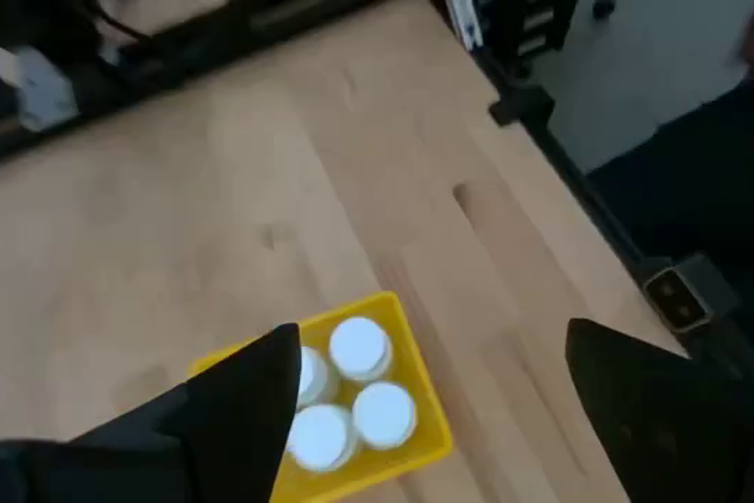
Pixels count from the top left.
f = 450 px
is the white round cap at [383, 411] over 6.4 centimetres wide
no
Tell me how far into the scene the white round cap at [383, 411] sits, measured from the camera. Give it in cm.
27
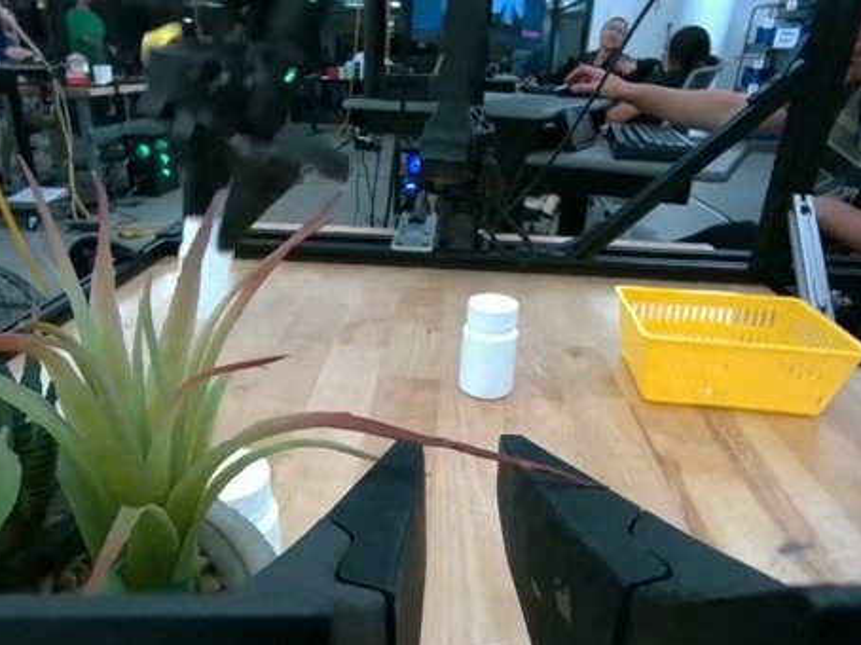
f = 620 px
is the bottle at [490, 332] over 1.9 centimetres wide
yes
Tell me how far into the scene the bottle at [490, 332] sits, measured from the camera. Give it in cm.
44
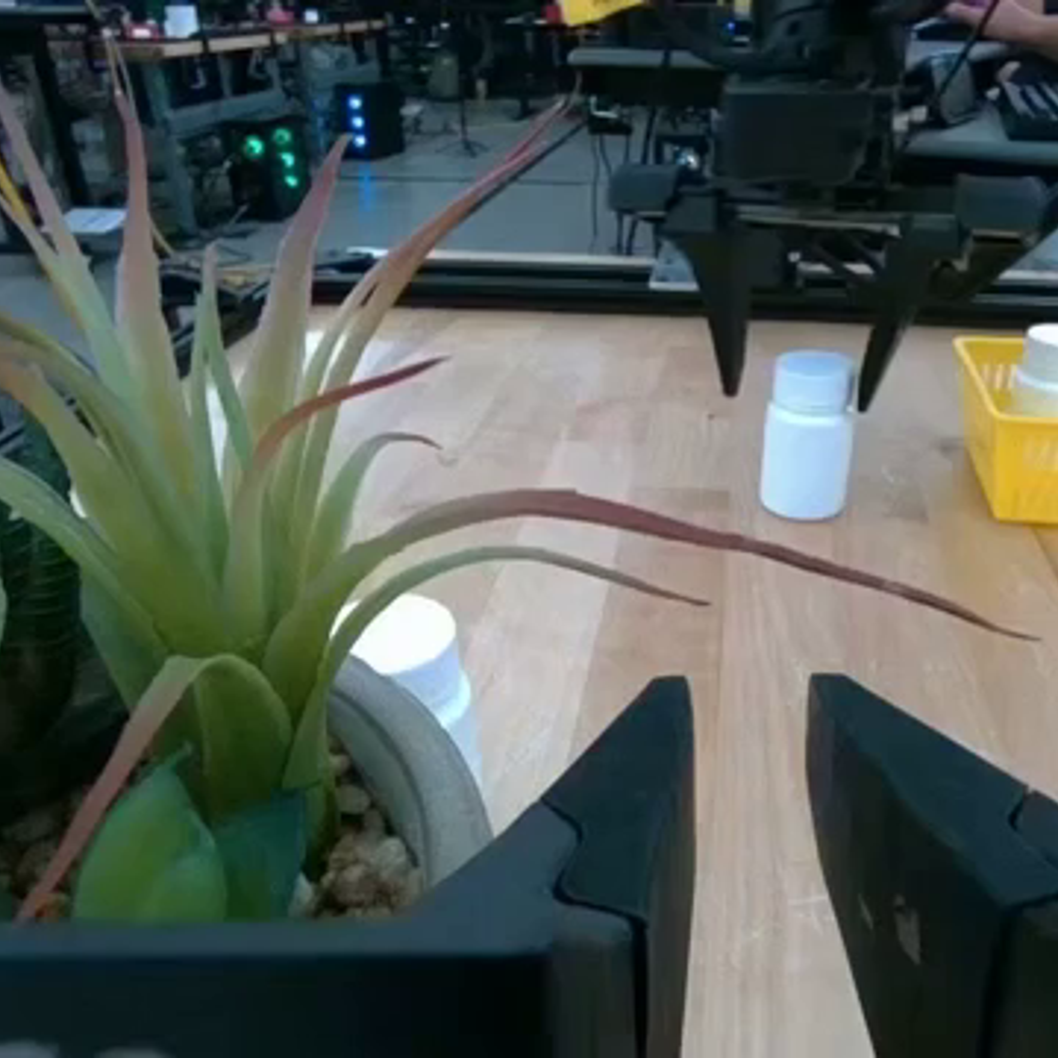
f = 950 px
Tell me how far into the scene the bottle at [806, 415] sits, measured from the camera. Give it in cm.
42
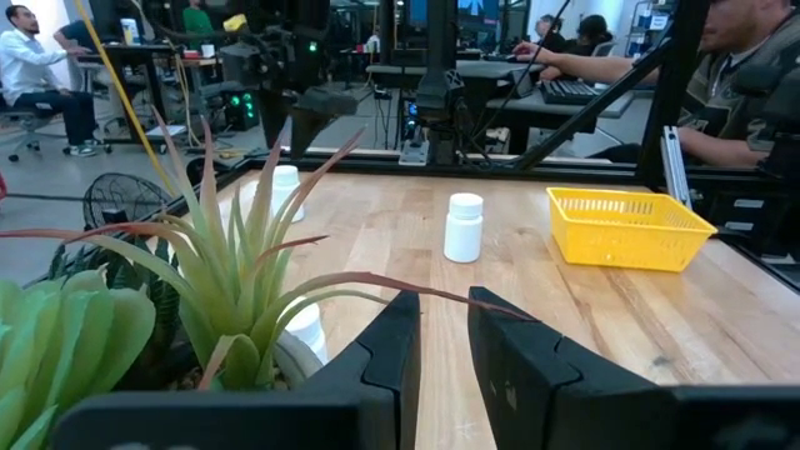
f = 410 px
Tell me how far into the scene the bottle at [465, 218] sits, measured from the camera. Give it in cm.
44
